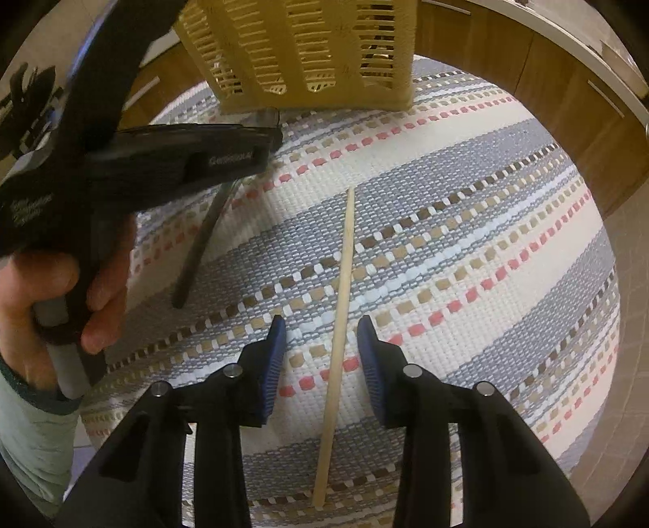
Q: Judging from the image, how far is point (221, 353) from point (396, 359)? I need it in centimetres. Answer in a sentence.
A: A string stretched from point (221, 353) to point (396, 359) would measure 10.5 centimetres.
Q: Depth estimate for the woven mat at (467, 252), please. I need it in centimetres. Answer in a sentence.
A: In camera coordinates, the woven mat at (467, 252) has a depth of 13.2 centimetres.
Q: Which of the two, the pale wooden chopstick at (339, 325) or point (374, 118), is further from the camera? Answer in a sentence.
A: Of the pale wooden chopstick at (339, 325) and point (374, 118), the more remote from the camera is point (374, 118).
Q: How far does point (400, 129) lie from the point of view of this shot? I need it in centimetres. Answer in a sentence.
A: In this image, the depth of point (400, 129) is roughly 16.6 centimetres.
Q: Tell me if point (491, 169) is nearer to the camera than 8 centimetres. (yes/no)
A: No.
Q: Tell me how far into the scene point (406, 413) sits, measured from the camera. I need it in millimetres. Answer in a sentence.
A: The estimated depth of point (406, 413) from the camera is 62 millimetres.
